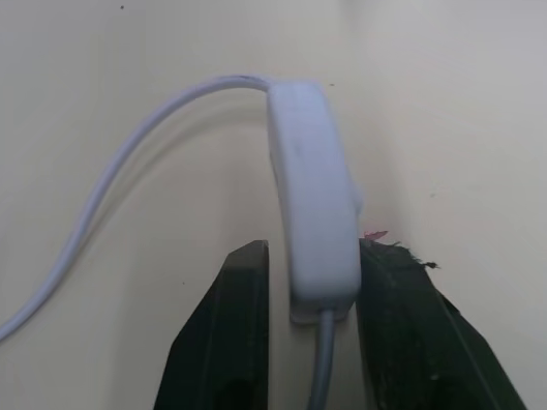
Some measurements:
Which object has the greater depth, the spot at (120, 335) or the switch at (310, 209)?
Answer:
spot at (120, 335)
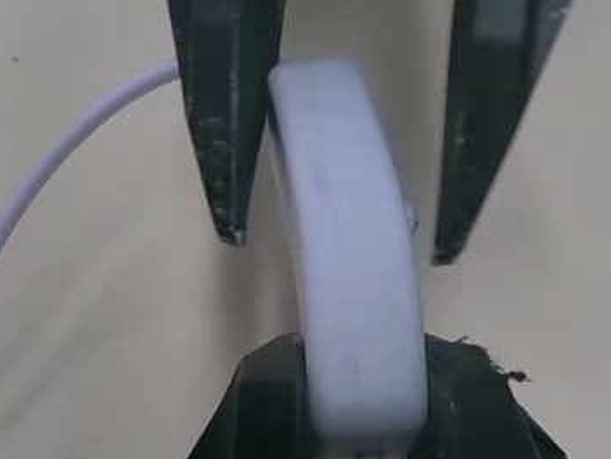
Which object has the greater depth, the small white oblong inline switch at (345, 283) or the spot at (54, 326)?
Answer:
spot at (54, 326)
